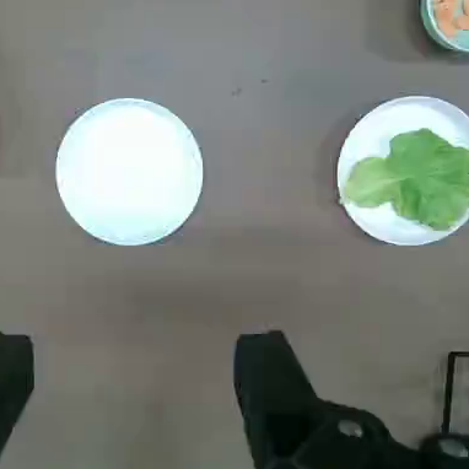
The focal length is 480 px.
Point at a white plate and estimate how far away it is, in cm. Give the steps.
Position in the image: (410, 113)
Edge pixels: (413, 97), (413, 244)
Apparent size = 244 - 97 = 147 px
Physical size ≈ 18.3 cm
Depth = focal length · physical size / apparent size = 480 · 18.3 / 147 = 59.8 cm
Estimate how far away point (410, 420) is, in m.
0.638
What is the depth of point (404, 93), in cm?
58.6
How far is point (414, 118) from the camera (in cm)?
58.6
